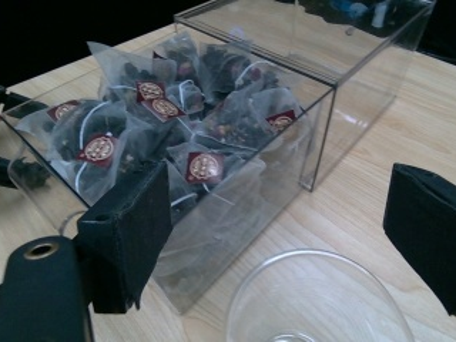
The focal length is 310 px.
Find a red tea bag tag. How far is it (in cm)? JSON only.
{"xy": [204, 163], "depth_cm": 16.9}
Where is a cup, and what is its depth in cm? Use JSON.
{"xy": [309, 298], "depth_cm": 21.3}
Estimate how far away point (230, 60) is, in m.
0.223
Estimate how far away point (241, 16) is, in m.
0.308
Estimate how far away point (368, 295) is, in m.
0.214
